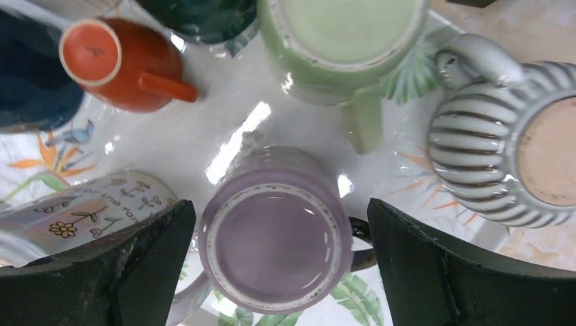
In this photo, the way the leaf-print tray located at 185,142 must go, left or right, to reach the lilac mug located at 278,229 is right.
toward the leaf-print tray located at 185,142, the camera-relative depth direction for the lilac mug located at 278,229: farther
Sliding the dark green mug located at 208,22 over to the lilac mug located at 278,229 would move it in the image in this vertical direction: down.
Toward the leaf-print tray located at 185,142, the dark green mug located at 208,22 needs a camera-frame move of 0.032 m left, 0.072 m down and 0.049 m forward.
